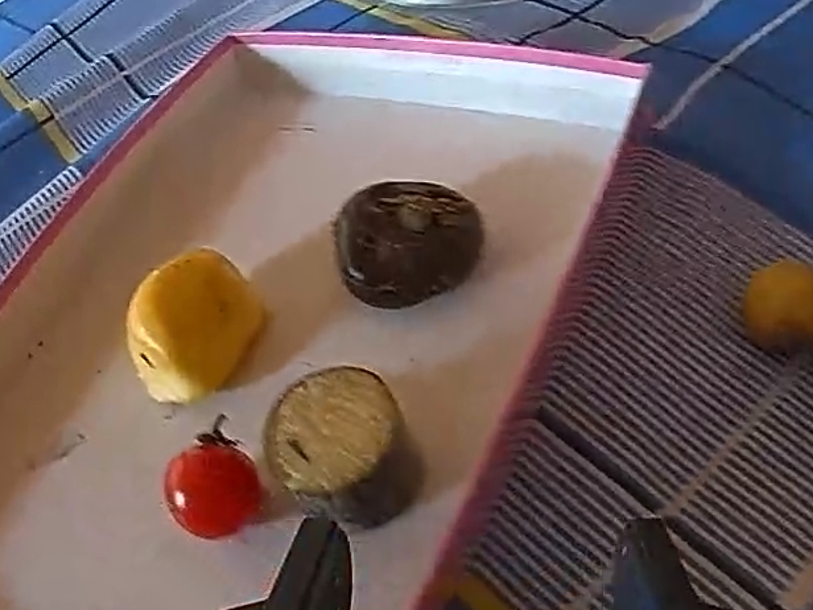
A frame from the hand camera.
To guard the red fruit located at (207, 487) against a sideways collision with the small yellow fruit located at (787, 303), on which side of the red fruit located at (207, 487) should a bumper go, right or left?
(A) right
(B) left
A
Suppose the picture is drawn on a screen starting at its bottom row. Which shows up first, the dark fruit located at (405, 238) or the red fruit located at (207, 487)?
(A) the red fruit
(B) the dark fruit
A
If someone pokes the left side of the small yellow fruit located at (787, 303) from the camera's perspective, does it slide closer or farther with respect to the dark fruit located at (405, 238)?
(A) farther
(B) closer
A
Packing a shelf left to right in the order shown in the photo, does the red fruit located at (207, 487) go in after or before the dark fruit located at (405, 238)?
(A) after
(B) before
B
